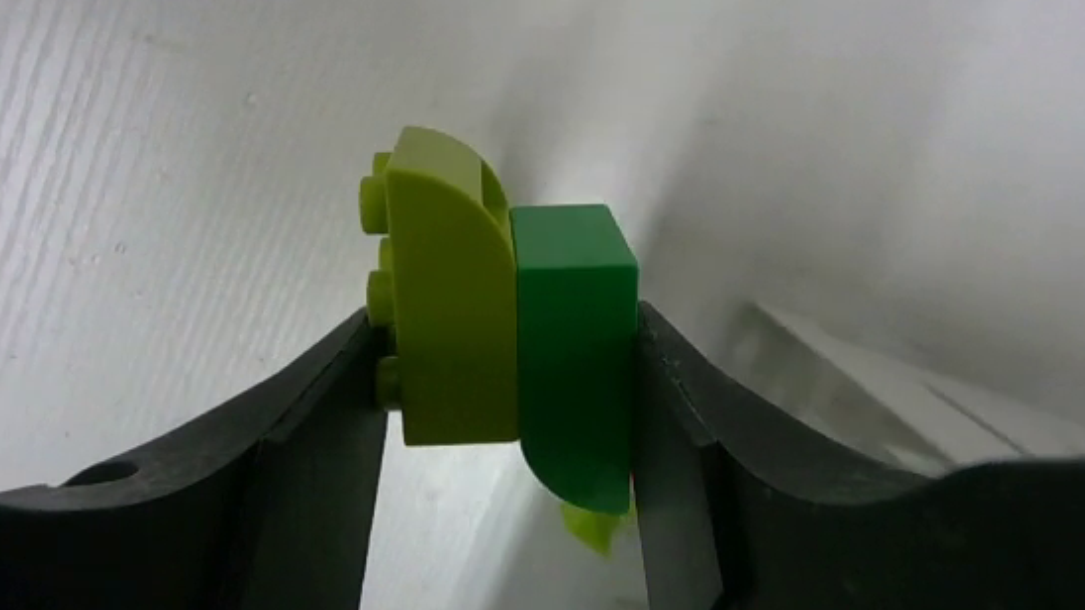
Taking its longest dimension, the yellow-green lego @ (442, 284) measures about 0.052 metres.
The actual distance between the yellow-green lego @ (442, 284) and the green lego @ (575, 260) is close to 0.021 metres.
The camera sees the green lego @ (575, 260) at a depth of 0.124 metres.
